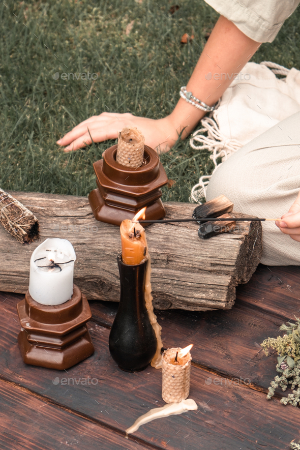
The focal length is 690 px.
depth of the black ceramic vase at (132, 321): 88.2 cm
depth at the white candle at (52, 272): 87.5 cm
the brown wax candle holder at (54, 332) range from camera: 88.6 cm
